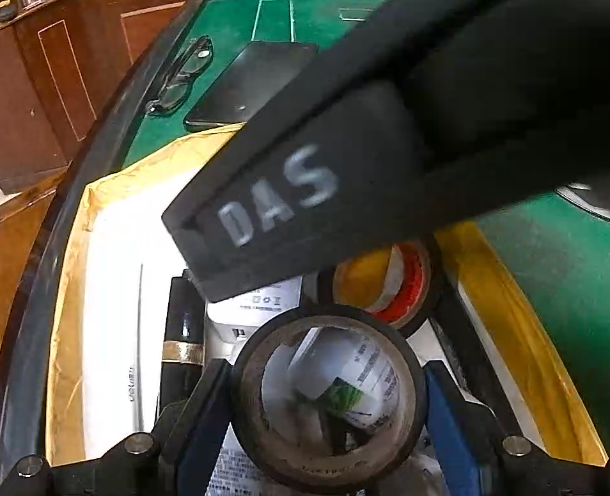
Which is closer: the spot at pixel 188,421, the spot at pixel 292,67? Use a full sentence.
In the depth comparison of the spot at pixel 188,421 and the spot at pixel 292,67, the closer one is the spot at pixel 188,421.
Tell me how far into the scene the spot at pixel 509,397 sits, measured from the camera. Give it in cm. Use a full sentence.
The camera is separated from the spot at pixel 509,397 by 12.8 cm.
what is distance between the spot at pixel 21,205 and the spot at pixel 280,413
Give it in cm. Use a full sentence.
Taking depth into account, the spot at pixel 21,205 and the spot at pixel 280,413 are 71.4 cm apart.
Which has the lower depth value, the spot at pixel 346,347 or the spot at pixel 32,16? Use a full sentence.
Between the spot at pixel 346,347 and the spot at pixel 32,16, the one that comes first in depth is the spot at pixel 346,347.
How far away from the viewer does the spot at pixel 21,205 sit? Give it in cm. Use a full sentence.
The depth of the spot at pixel 21,205 is 59.3 cm.
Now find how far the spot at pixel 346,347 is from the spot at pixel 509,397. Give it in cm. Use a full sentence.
The spot at pixel 346,347 lies at a distance from the spot at pixel 509,397 of about 6.9 cm.
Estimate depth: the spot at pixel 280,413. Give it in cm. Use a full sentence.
The spot at pixel 280,413 appears at a camera distance of 13.0 cm.
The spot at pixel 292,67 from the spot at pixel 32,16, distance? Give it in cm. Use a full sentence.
The distance from the spot at pixel 292,67 to the spot at pixel 32,16 is 109.7 cm.
